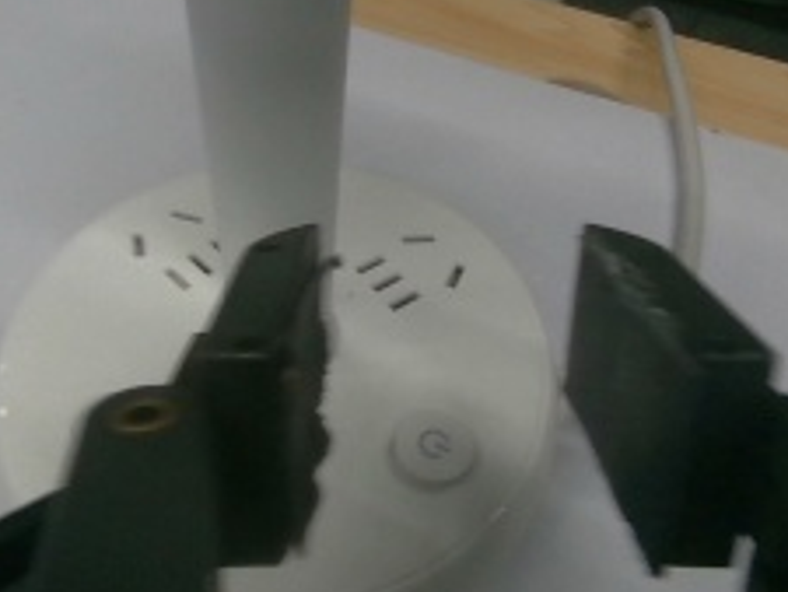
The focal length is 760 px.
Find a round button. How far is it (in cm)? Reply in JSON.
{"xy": [432, 446], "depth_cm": 14.4}
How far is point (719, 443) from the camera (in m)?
0.07
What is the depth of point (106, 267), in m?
0.17
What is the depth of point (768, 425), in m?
0.07
